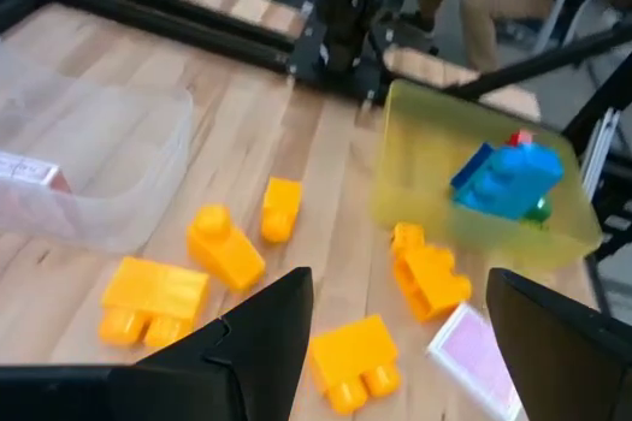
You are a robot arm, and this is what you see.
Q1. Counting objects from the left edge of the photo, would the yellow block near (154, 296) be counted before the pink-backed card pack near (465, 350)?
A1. yes

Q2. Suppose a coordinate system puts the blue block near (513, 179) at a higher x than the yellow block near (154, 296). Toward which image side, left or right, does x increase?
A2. right

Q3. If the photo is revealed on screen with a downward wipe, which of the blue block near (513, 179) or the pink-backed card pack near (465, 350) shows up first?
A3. the blue block

